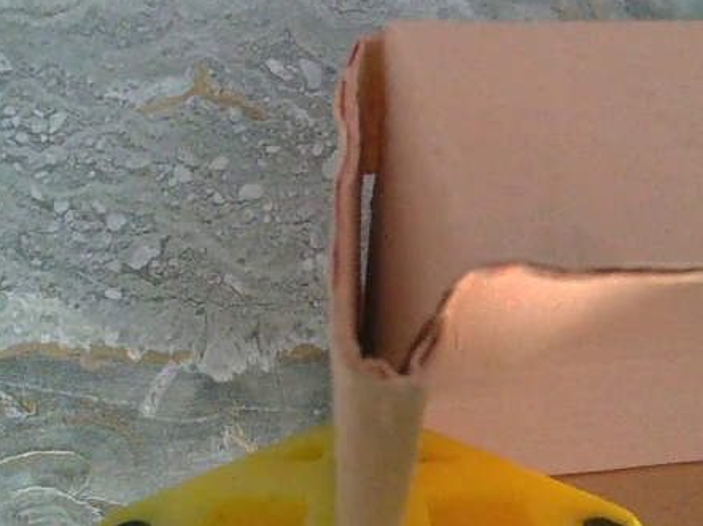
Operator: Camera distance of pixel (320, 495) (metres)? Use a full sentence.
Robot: Measured from the camera, pixel (320, 495) is 0.069m away.
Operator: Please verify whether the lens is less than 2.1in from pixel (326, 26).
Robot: no
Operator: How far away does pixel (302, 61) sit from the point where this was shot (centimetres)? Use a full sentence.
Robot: Looking through the camera, pixel (302, 61) is about 10.9cm away.
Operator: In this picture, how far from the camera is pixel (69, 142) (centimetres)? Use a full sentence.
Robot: The camera sees pixel (69, 142) at a depth of 10.7cm.
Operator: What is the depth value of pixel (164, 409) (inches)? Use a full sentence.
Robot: The distance between the lens and pixel (164, 409) is 4.8in.
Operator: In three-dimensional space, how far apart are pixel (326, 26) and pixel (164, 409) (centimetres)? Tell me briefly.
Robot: Straight-line distance, pixel (326, 26) to pixel (164, 409): 7.8cm.
